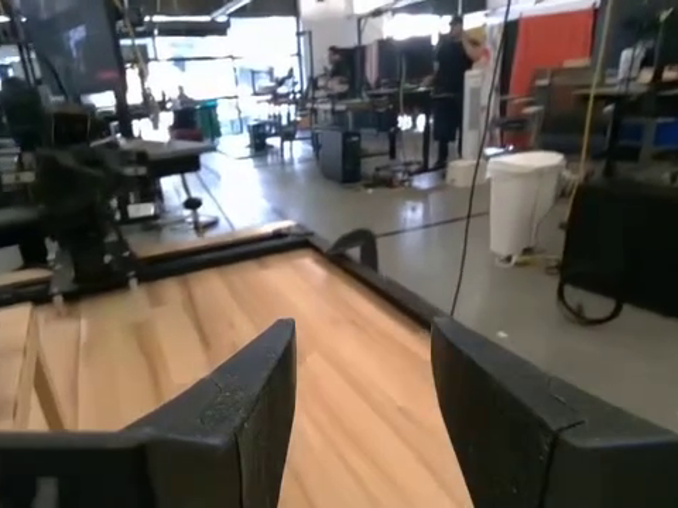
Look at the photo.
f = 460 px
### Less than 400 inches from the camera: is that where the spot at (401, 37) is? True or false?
True

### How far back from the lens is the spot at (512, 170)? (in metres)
Its depth is about 2.770 metres.

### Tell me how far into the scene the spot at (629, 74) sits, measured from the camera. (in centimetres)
The spot at (629, 74) sits about 266.2 centimetres away.

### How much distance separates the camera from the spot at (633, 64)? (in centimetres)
Roughly 263.2 centimetres from the viewpoint.

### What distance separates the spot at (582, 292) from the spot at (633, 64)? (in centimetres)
Roughly 136.1 centimetres.

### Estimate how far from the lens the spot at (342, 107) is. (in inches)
Maybe 214.0 inches.

